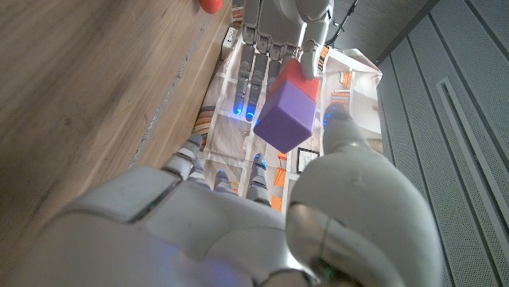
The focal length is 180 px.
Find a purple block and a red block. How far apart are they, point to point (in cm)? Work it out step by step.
Purple block: at (288, 112), depth ≈ 14.5 cm
Red block: at (298, 73), depth ≈ 17.2 cm
Gap across the image ≈ 4.2 cm
Depth gap = 17.2 − 14.5 = 2.7 cm
Total distance = √(gap across the image² + depth gap²) = √(4.2² + 2.7²) = 5.0 cm
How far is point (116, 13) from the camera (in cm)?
20.4
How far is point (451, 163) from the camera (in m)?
1.154
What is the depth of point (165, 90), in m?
0.366
